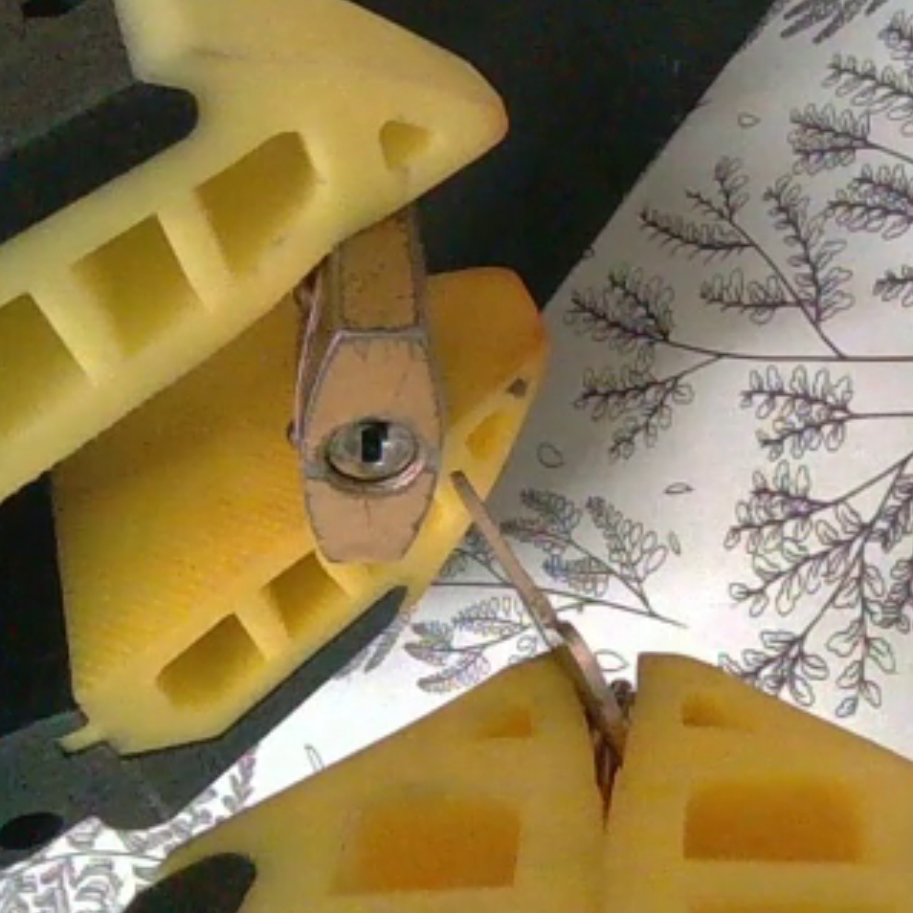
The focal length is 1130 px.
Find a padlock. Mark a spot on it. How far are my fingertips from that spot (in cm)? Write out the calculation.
Where the fingertips would meet: at (602, 727), depth ≈ 9.3 cm
Padlock: at (363, 363), depth ≈ 9.2 cm
Ahead = object depth − fingertip depth = 9.2 − 9.3 = -0.1 cm
Right of the fingertips ≈ -2.0 cm
Down from the fingertips ≈ -3.0 cm
Total distance = √(ahead² + right² + down²) = √((-0.1)² + (-2.0)² + (-3.0)²) = 3.6 cm
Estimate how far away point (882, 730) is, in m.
0.134
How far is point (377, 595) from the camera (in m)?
0.127
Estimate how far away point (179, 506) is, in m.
0.112
